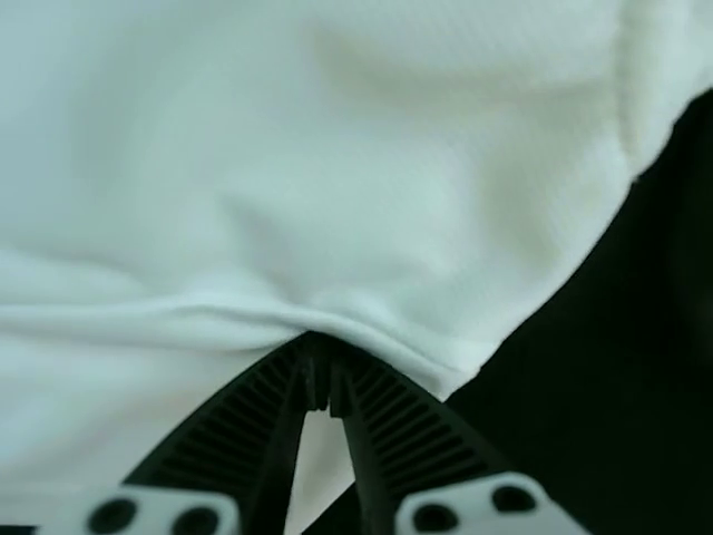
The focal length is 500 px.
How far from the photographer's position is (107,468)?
0.150 meters

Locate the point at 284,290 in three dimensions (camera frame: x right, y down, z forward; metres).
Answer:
(-0.019, 0.009, 0.146)

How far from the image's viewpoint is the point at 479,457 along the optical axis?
9.8 cm

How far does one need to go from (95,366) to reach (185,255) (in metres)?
0.040

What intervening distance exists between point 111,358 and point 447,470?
9.8cm

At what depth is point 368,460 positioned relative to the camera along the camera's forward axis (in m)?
0.101

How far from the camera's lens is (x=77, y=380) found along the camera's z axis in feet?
0.469

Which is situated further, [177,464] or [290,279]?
[290,279]

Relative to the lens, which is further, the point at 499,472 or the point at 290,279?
the point at 290,279

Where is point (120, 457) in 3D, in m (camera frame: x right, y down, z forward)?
(-0.068, 0.058, 0.149)

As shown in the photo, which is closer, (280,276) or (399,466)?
(399,466)

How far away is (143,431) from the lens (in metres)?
0.148

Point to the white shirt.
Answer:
(312, 166)

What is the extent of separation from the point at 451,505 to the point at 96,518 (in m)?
0.058

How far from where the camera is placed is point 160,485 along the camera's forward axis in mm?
90

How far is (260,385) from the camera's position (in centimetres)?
11.9

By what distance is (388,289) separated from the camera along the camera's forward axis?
145 mm

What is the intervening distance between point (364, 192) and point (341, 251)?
18 millimetres
